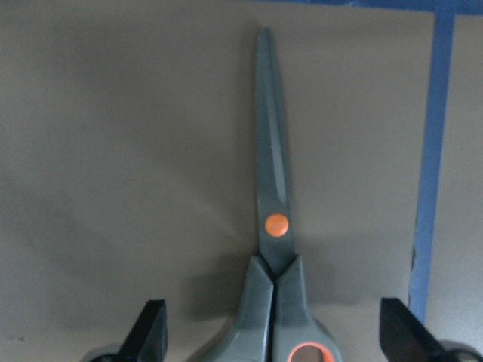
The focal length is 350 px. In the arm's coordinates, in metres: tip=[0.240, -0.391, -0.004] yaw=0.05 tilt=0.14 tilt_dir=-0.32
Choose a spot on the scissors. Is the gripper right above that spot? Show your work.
Scissors: at (274, 327)
Spot straight below the gripper: (270, 307)
Offset right in the image ≈ 0.002 m
Offset up in the image ≈ -0.008 m
Image right, in the arm's axes = (cos(yaw), sin(yaw)) = (cos(0.05), sin(0.05)) = (0.999, 0.050)
Image up, in the arm's axes = (-sin(yaw), cos(yaw)) = (-0.050, 0.999)
Move = offset right * image right + offset up * image up = 0.002 * (0.999, 0.050) + (-0.008) * (-0.050, 0.999) = (0.002, -0.008) m
Target = tip + move = (0.240, -0.391) + (0.002, -0.008) = (0.242, -0.399) m
Distance to move = sqrt(0.002^2 + (-0.008)^2) = 0.008 m
Lined up (within 0.02 m)? 0.008 < 0.02, so yes
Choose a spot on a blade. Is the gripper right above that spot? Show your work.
Blade: at (277, 252)
Spot straight below the gripper: (270, 307)
Offset right in the image ≈ 0.003 m
Offset up in the image ≈ 0.027 m
Image right, in the arm's axes = (cos(yaw), sin(yaw)) = (cos(0.05), sin(0.05)) = (0.999, 0.050)
Image up, in the arm's axes = (-sin(yaw), cos(yaw)) = (-0.050, 0.999)
Move = offset right * image right + offset up * image up = 0.003 * (0.999, 0.050) + 0.027 * (-0.050, 0.999) = (0.002, 0.027) m
Target = tip + move = (0.240, -0.391) + (0.002, 0.027) = (0.242, -0.364) m
Distance to move = sqrt(0.002^2 + 0.027^2) = 0.027 m
Lined up (within 0.02 m)? 0.027 >= 0.02, so no
